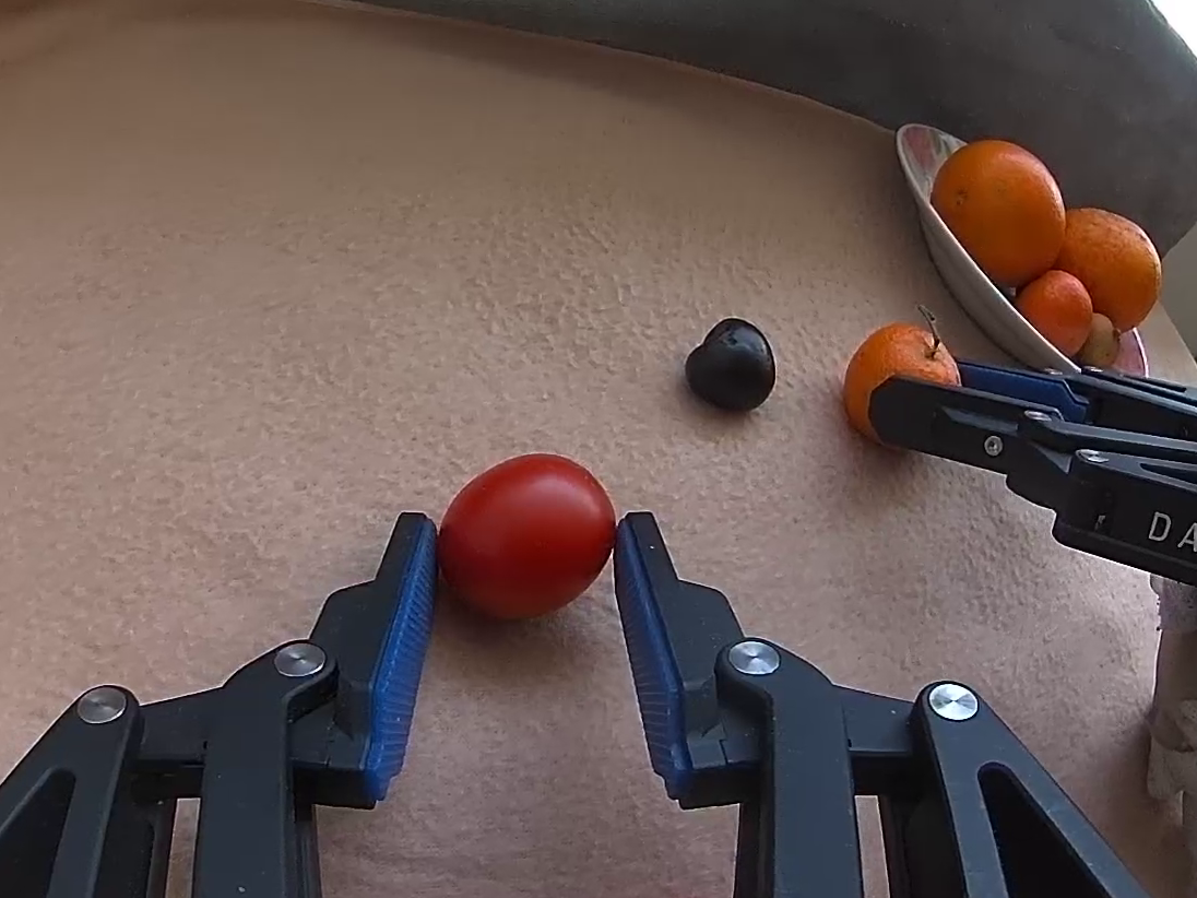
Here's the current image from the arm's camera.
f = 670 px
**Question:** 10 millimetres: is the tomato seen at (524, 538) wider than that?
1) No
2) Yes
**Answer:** 2

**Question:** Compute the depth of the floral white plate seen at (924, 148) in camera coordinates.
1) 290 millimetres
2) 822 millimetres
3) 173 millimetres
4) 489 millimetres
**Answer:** 1

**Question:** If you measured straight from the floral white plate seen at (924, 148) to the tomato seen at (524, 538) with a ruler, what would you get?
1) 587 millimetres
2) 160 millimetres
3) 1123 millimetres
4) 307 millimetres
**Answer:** 4

